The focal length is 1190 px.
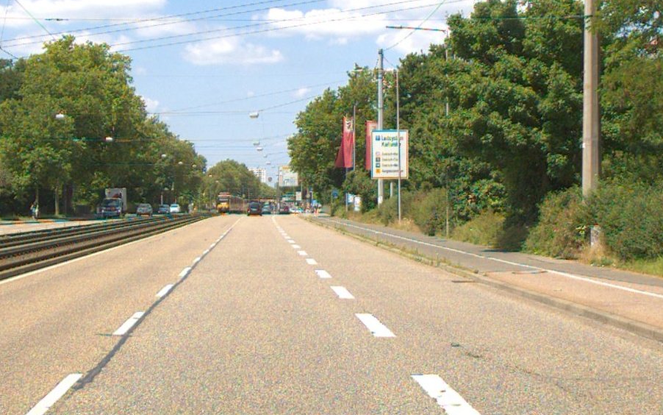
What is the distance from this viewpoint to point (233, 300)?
18.6 metres

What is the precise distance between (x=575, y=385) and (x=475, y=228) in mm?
33934

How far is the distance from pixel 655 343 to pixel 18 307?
894 centimetres

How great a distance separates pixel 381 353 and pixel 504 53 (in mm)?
24122

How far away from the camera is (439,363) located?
451 inches

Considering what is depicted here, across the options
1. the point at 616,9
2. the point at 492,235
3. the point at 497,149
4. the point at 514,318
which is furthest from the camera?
the point at 492,235

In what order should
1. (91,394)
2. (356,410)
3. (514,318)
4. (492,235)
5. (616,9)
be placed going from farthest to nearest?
(492,235) > (616,9) > (514,318) > (91,394) > (356,410)

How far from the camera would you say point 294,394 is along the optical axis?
9.69 metres

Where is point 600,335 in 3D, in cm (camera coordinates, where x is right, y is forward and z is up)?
(322, 1430, -146)

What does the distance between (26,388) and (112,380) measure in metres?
0.82

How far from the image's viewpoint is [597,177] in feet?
98.5

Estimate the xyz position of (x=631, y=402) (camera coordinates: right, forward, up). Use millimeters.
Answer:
(2371, 9424, -1463)

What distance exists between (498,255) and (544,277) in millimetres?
9028

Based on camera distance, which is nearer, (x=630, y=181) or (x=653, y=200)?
(x=653, y=200)

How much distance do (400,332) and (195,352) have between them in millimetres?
2909

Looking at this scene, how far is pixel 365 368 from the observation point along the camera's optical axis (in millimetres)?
11092

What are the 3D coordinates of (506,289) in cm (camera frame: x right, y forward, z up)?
(326, 2227, -147)

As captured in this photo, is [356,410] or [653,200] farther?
[653,200]

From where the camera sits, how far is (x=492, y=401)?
9.30 m

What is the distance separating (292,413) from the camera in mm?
8764

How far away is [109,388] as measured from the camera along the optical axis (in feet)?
32.3

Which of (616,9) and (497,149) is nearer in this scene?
(616,9)

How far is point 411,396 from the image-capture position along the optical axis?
31.4ft
